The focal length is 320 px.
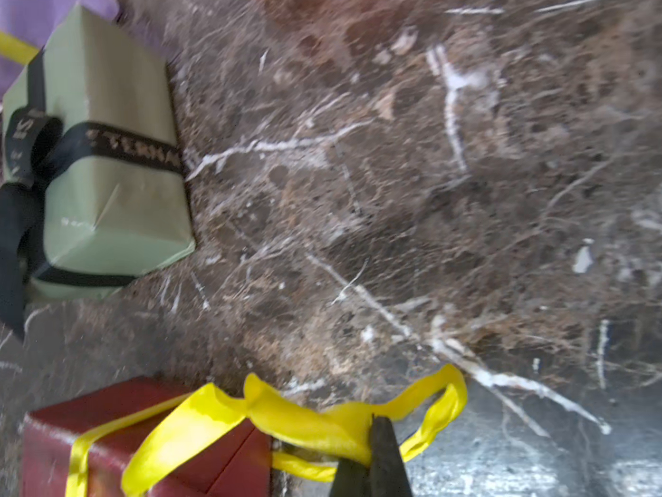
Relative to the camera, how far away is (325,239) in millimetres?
204

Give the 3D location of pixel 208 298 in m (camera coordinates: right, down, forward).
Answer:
(-0.090, 0.036, 0.254)

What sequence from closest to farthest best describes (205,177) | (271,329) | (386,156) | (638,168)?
(638,168) < (386,156) < (271,329) < (205,177)

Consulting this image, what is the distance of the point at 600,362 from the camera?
0.407 feet

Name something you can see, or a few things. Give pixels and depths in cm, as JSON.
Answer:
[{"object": "flat black satin ribbon", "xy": [123, 151], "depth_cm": 23.8}, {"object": "olive green paper-wrapped box", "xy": [113, 69], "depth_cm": 25.5}]

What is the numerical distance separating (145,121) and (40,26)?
168 millimetres

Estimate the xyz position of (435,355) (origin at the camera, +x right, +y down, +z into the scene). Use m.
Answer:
(0.056, 0.052, 0.162)

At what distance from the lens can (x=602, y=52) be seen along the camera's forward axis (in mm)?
133

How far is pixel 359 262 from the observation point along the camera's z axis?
19.0 centimetres

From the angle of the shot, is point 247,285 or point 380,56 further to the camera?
point 247,285

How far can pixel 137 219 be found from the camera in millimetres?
228

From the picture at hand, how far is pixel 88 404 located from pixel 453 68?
29.3 cm

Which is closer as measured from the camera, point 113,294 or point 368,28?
point 368,28

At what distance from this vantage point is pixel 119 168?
0.757 ft

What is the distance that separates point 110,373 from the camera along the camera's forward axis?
1.029 ft

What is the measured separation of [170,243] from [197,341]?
72 millimetres

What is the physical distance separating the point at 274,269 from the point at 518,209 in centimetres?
15.3

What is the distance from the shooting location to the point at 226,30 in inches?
10.56
